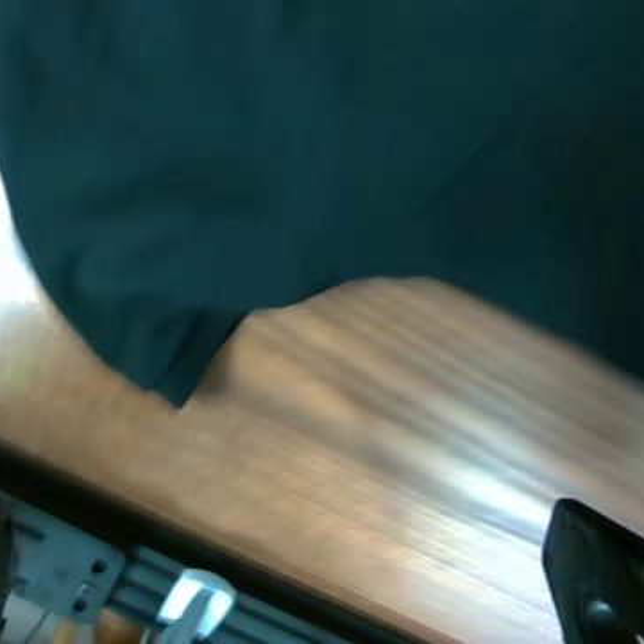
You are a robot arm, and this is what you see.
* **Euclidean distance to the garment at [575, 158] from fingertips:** 13.6 cm
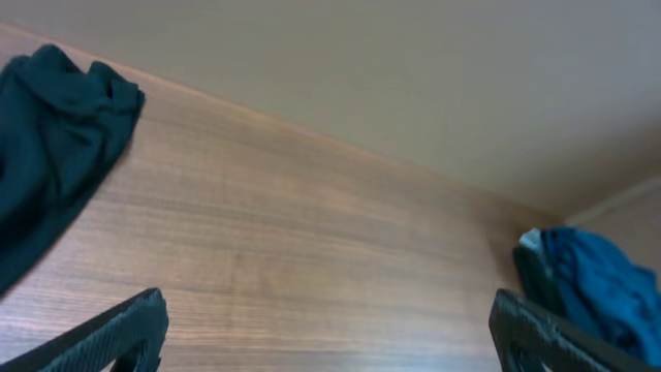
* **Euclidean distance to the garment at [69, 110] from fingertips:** 38.9 cm
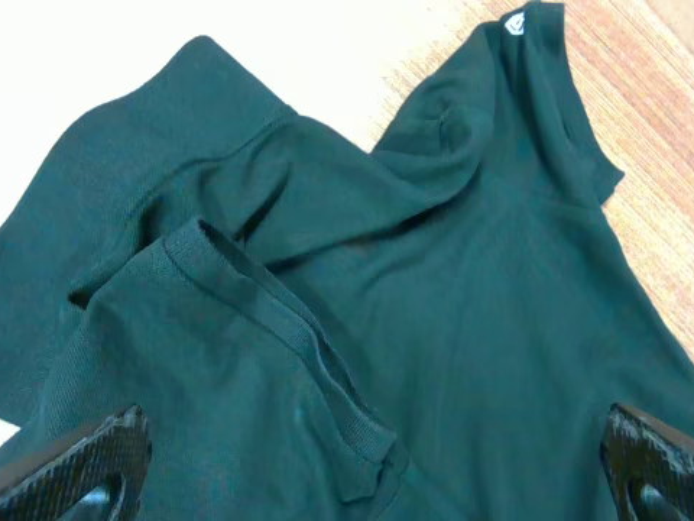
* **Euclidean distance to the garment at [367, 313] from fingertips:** 15.3 cm
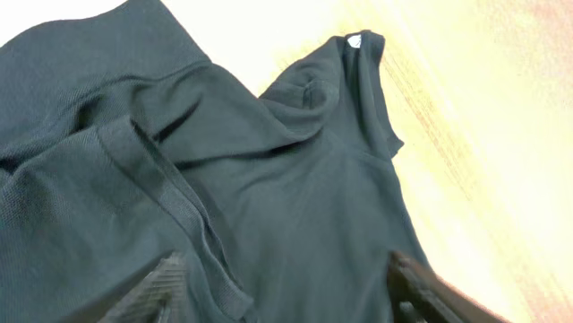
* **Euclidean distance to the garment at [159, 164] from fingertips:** 10.4 cm
